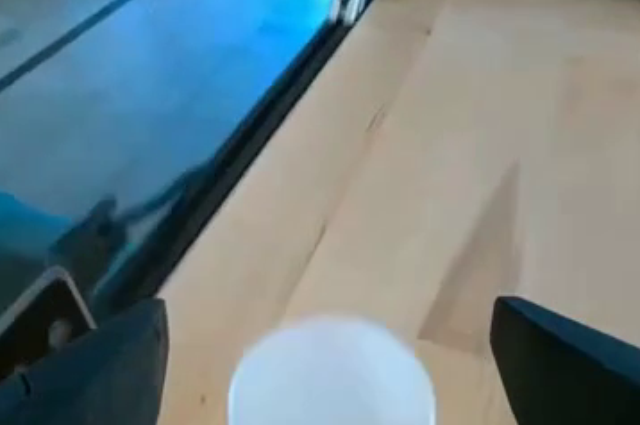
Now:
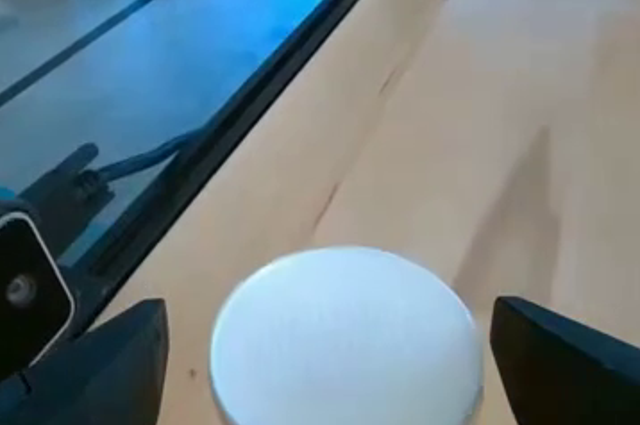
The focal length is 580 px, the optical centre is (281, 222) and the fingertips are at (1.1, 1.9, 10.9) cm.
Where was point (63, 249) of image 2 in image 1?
[90, 292]
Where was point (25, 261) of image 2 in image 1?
[63, 310]
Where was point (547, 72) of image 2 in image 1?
[519, 111]
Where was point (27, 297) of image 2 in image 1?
[64, 337]
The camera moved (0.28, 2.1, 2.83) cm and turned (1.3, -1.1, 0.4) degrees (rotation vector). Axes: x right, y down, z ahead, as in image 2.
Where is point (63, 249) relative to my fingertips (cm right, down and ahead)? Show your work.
Same point in image 1: (90, 292)
Lens distortion: small
With the camera's turn undone = (90, 292) rotated by (-1.3, 1.1, -0.4) degrees = (102, 306)
Shift in y = 306 - 249 = 57 px
Pixels from centre = 306 - 222 = 84 px
Depth = (focal length * move down - pixels from centre * move ahead) / shift = (580 * 2.1 - 84 * 2.83) / 57 = (1218 - 237.72) / 57 = 980.28 / 57 = 17.2 cm
Right of the camera = (x - centre x) * depth / focal length = (63 - 281) * 17.2 / 580 = -6.5 cm
Down from the camera = (y - centre y) * depth / focal length = (249 - 222) * 17.2 / 580 = 0.8 cm
Offset = (right, down, depth) - fingertips = (-6.5, 0.8, 17.2) - (1.1, 1.9, 10.9) = (-7.6, -1.1, 6.3) cm
Is that point where the fingertips would close? no
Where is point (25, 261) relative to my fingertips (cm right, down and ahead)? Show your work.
Same point in image 1: (63, 310)
Lens distortion: small
With the camera's turn undone = (63, 310) rotated by (-1.3, 1.1, -0.4) degrees = (75, 324)
Shift in y = 324 - 261 = 63 px
Pixels from centre = 324 - 222 = 102 px
Depth = (focal length * move down - pixels from centre * move ahead) / shift = (580 * 2.1 - 102 * 2.83) / 63 = (1218 - 288.66) / 63 = 929.34 / 63 = 14.8 cm
Right of the camera = (x - centre x) * depth / focal length = (25 - 281) * 14.8 / 580 = -6.5 cm
Down from the camera = (y - centre y) * depth / focal length = (261 - 222) * 14.8 / 580 = 1.0 cm
Offset = (right, down, depth) - fingertips = (-6.5, 1.0, 14.8) - (1.1, 1.9, 10.9) = (-7.6, -0.9, 3.9) cm
Is that point where the fingertips would close? no
